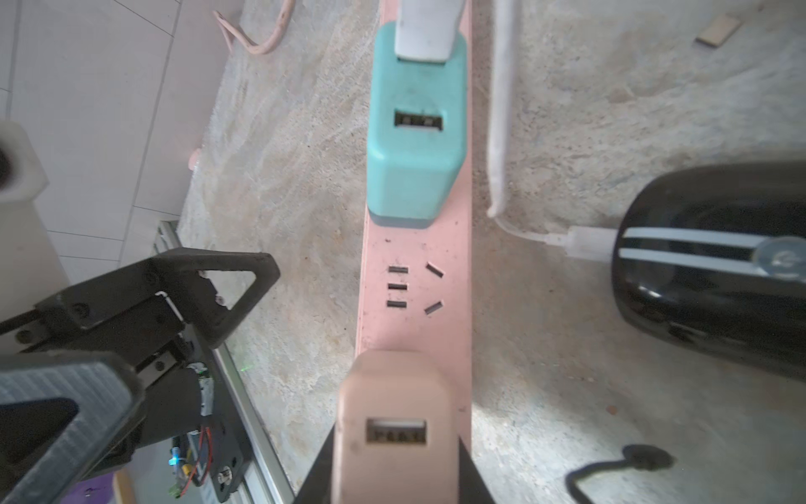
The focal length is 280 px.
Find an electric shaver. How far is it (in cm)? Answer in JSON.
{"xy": [707, 297], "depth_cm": 8.1}
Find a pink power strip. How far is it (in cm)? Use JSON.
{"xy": [418, 322], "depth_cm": 10.5}
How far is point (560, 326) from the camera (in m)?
0.128
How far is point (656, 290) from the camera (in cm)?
8.9
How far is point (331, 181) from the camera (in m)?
0.229
